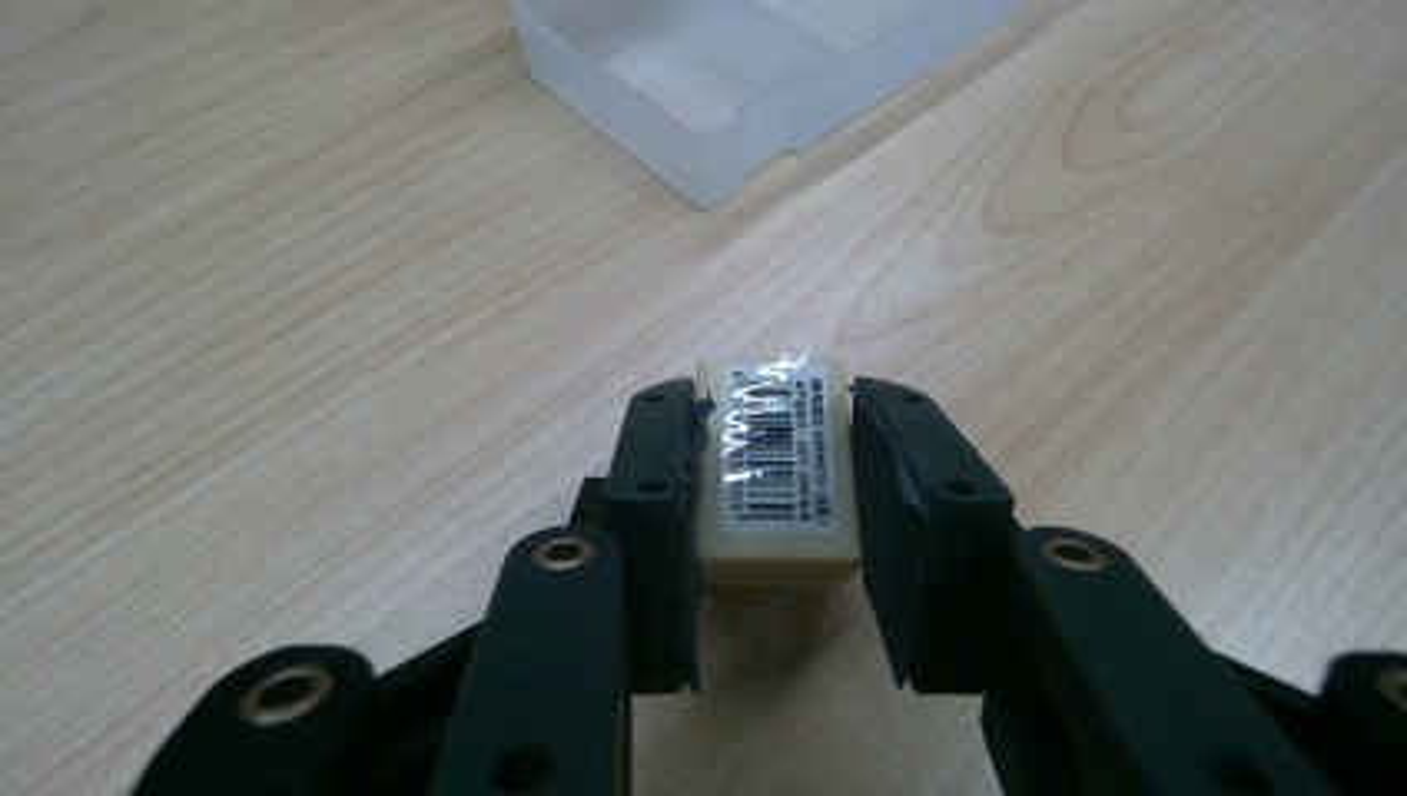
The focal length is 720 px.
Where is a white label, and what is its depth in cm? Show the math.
Pixel: (778, 442)
Opposite edges: (721, 447), (831, 447)
Span in pixels = 831 - 721 = 110 px
True span ~ 1.5 cm
Depth = focal length * true span / span in pixels = 720 * 1.5 / 110 = 9.8 cm
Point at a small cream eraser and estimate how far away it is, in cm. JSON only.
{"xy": [778, 519], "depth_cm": 9.0}
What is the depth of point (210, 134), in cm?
17.7
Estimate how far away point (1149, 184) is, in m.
0.160
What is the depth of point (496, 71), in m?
0.187
